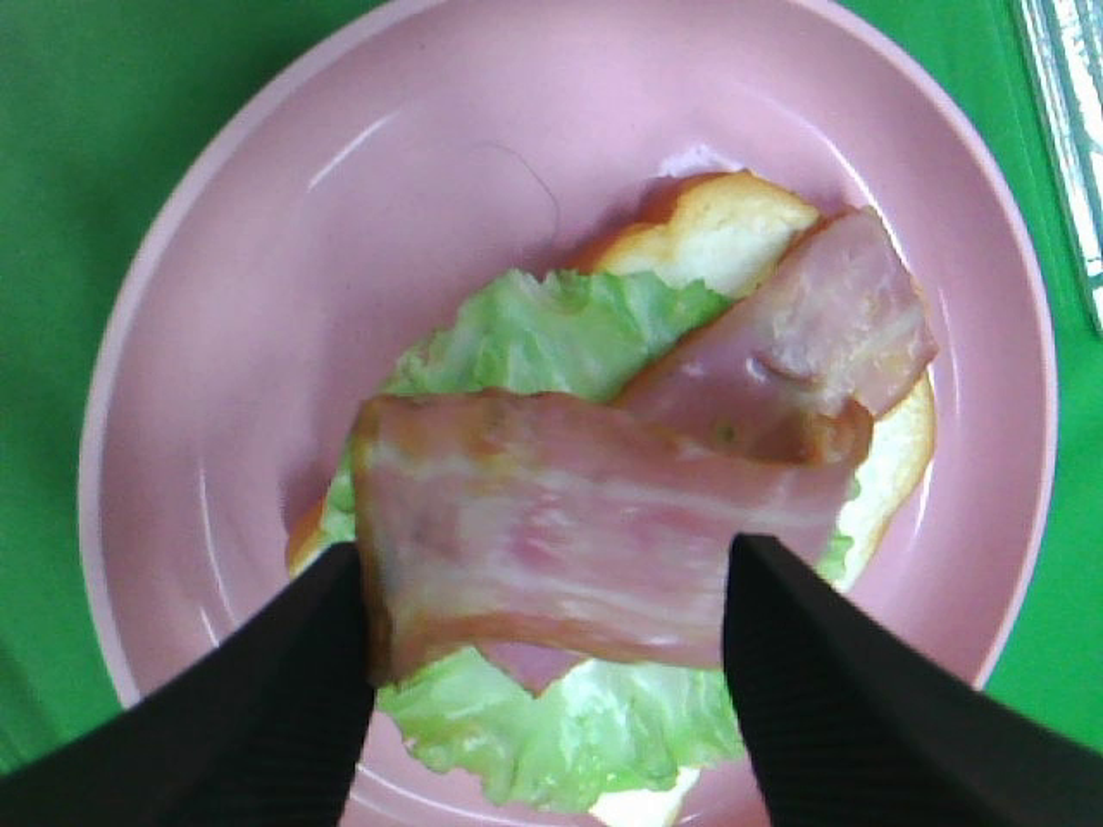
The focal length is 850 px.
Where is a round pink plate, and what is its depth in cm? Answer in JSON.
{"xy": [450, 145], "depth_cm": 17.6}
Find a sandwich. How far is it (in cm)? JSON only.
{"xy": [554, 469], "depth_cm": 12.1}
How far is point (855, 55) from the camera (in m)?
0.176
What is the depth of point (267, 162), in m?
0.152
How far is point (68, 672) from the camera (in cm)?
17.6
